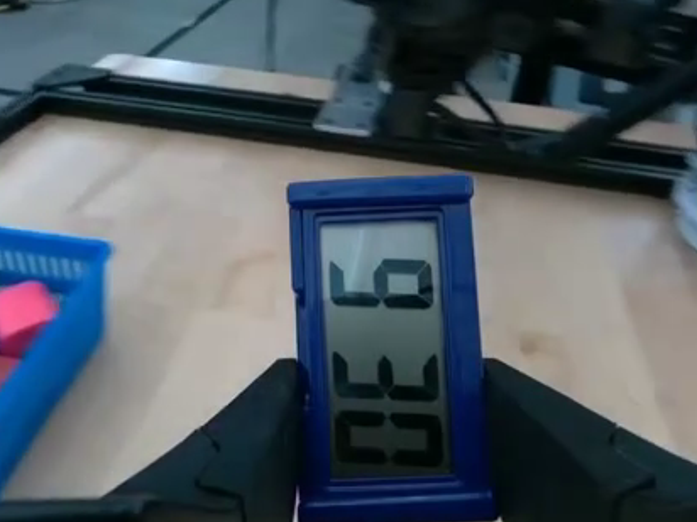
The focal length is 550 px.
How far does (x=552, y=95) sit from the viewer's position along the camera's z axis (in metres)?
0.775

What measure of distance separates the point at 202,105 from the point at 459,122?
0.279 metres

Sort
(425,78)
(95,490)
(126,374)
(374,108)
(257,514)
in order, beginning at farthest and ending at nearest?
(374,108)
(425,78)
(126,374)
(95,490)
(257,514)

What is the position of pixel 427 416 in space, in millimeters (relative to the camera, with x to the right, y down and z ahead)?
(14, 27, 94)

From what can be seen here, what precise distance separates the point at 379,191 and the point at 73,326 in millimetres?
246

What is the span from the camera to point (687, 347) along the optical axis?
1.204ft

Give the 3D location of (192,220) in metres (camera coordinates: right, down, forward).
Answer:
(-0.128, -0.033, 0.447)

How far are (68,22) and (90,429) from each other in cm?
360.6

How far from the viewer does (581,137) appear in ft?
1.673

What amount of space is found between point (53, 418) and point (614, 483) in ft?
0.985

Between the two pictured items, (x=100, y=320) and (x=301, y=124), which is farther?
(x=301, y=124)

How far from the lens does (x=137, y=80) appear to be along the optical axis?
0.637 meters

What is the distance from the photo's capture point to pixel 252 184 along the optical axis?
0.500 meters

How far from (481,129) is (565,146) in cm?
9.1

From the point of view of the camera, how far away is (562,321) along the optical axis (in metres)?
0.379

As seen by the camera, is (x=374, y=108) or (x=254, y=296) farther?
(x=374, y=108)

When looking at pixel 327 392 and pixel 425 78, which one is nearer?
pixel 327 392

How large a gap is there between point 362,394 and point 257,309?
10.97 inches

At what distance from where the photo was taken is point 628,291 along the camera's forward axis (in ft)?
1.345

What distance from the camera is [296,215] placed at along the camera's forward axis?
10.2 centimetres

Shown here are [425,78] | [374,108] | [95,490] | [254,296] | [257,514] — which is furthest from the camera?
[374,108]

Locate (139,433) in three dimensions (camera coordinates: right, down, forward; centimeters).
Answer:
(-11.1, 9.1, 28.3)

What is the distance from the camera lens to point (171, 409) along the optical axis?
0.973 ft
